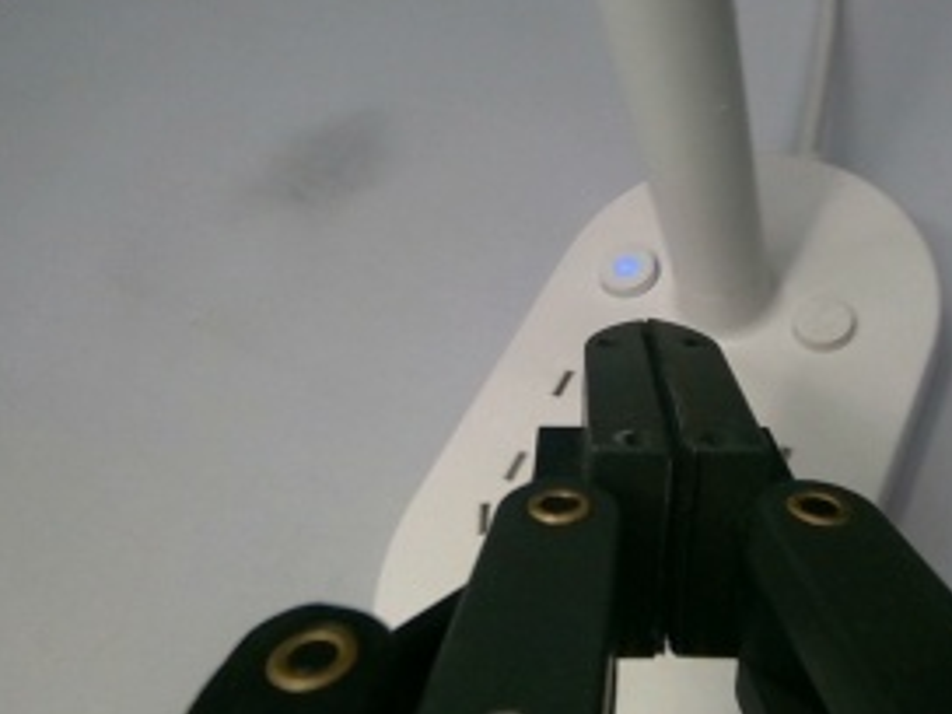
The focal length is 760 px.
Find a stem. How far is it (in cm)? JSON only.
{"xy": [673, 78], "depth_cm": 12.5}
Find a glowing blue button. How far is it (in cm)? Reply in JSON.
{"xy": [628, 271], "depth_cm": 20.1}
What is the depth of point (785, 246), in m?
0.194
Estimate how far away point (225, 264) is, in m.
0.302
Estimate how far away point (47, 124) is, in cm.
41.4
